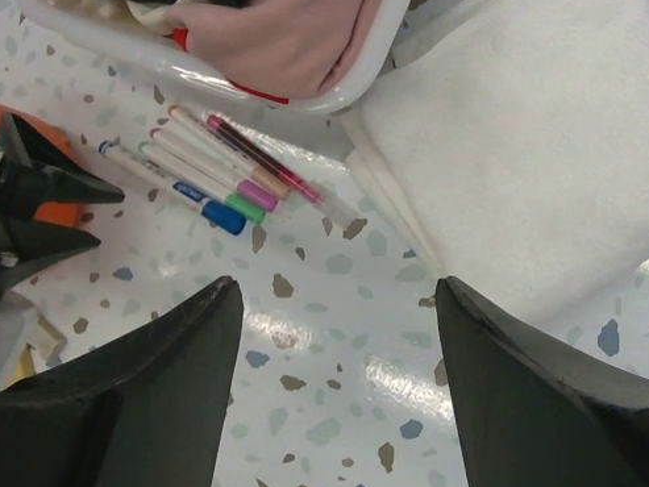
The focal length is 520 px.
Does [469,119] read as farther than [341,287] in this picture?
No

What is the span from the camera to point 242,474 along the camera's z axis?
389 millimetres

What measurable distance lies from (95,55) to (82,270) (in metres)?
0.18

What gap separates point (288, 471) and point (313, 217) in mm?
183

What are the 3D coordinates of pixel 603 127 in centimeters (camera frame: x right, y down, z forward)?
(15.7, -6.6, 28.2)

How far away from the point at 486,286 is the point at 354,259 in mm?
100

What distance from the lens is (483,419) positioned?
0.337ft

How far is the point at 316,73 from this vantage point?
0.25 metres

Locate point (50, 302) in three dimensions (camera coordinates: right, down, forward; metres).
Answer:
(-0.236, 0.050, 0.453)

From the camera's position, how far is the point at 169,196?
408 millimetres

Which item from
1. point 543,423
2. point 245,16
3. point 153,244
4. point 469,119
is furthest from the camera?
point 153,244

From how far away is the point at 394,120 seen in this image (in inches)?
12.76

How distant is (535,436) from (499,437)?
1.8 centimetres

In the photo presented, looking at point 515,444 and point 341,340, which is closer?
point 515,444

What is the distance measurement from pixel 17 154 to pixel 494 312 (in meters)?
0.21

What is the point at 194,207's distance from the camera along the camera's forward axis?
0.39 metres

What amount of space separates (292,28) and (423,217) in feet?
0.47

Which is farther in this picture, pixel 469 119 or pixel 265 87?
pixel 469 119

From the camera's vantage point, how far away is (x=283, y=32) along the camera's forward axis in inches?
9.37

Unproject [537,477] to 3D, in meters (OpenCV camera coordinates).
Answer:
(0.031, 0.034, 0.075)

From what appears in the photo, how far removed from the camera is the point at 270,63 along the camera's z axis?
24.6cm

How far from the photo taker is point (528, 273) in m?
0.29

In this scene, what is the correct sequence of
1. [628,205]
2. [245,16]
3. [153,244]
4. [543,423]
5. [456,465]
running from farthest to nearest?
[153,244] → [456,465] → [628,205] → [245,16] → [543,423]
